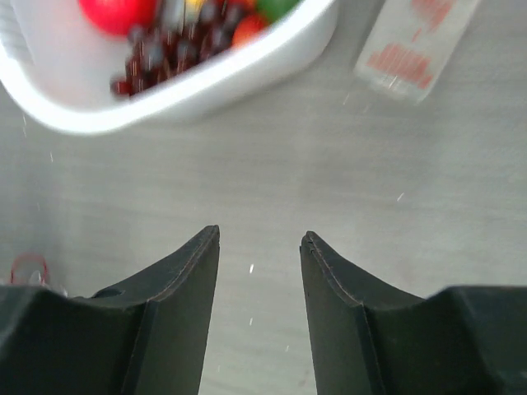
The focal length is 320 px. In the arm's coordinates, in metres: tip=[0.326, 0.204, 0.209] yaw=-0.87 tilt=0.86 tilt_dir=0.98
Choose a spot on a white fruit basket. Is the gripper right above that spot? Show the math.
White fruit basket: pixel (59, 63)
Spot straight below the gripper: (318, 204)
Offset right in the image: about -0.206 m
Offset up in the image: about 0.122 m
Image right, in the arm's axes = (cos(yaw), sin(yaw)) = (cos(-0.87), sin(-0.87)) = (0.645, -0.764)
Image up, in the arm's axes = (-sin(yaw), cos(yaw)) = (0.764, 0.645)
Move = offset right * image right + offset up * image up = -0.206 * (0.645, -0.764) + 0.122 * (0.764, 0.645) = (-0.040, 0.236) m
Target = tip + move = (0.326, 0.204) + (-0.040, 0.236) = (0.286, 0.440) m
Length of the move = sqrt((-0.040)^2 + 0.236^2) = 0.239 m
Lined up (within 0.02 m)? 0.239 >= 0.02, so no
